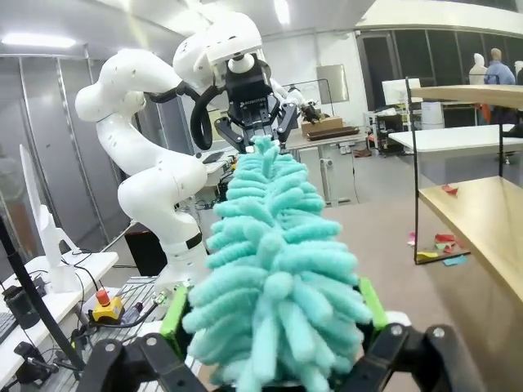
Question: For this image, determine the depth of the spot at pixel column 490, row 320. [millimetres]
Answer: The spot at pixel column 490, row 320 sits about 341 mm away.

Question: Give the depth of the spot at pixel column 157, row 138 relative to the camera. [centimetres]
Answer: 488.1 cm or so.

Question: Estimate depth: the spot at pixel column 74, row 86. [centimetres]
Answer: It's 326.1 cm away.

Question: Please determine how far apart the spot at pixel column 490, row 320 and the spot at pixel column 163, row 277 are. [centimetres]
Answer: ~76.3 cm

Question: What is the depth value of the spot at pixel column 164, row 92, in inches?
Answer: Around 25.9 in.

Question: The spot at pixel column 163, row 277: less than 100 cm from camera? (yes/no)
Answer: Yes

